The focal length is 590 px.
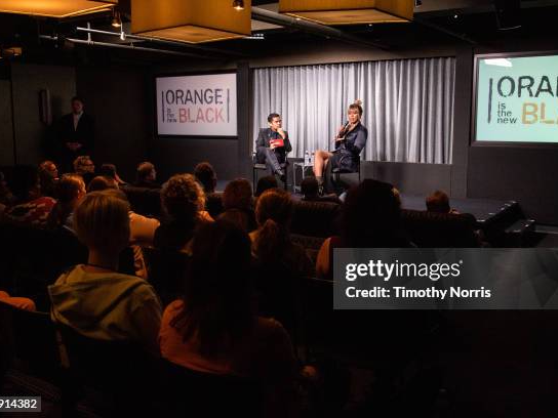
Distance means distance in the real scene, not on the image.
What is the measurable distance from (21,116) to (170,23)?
6.80 meters

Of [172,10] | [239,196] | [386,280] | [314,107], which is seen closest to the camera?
[386,280]

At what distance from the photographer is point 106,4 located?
3.93m

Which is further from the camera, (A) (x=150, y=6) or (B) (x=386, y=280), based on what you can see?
(A) (x=150, y=6)

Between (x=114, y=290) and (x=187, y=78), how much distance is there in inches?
396

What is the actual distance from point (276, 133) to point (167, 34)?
403 centimetres

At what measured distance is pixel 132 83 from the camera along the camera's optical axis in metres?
12.0

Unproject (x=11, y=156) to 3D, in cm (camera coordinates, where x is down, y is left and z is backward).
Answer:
(-92, 466, -1019)

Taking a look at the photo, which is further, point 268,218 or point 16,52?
point 16,52

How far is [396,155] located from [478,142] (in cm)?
142

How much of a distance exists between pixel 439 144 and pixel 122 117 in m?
6.47

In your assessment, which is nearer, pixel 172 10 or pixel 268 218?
pixel 268 218

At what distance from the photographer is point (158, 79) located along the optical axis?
1198cm

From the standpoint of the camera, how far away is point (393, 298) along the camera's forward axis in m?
2.53

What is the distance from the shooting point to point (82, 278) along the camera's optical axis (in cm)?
191

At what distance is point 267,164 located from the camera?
8.98 m

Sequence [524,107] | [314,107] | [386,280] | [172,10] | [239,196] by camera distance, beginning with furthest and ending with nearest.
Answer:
[314,107] > [524,107] > [172,10] > [239,196] > [386,280]

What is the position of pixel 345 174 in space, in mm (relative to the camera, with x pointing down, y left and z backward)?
(-502, -967, -8558)

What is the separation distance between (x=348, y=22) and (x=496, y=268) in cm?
265

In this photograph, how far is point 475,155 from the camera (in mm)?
8299

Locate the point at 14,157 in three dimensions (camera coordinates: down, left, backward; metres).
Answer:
(-0.91, 4.63, -10.23)

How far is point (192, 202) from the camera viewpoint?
3.18 meters

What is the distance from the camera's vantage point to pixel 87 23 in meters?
8.33
